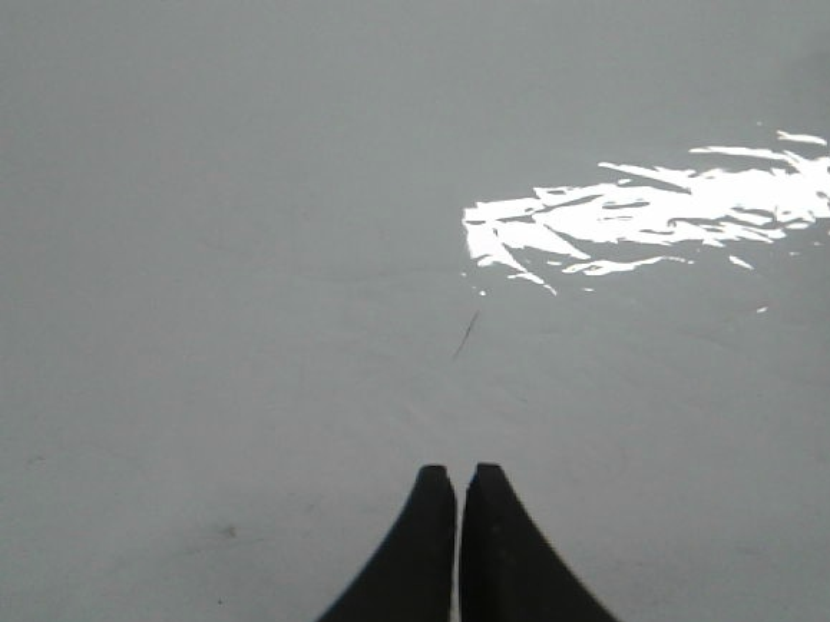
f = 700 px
Query: In the approach direction, what's the distance between the fingertips and the short thin dark stroke at x=466, y=337?
Result: Approximately 101 millimetres.
Query: How far laterally do the gripper fingers have to travel to be aligned with the short thin dark stroke at x=466, y=337?
Result: 4 millimetres right.
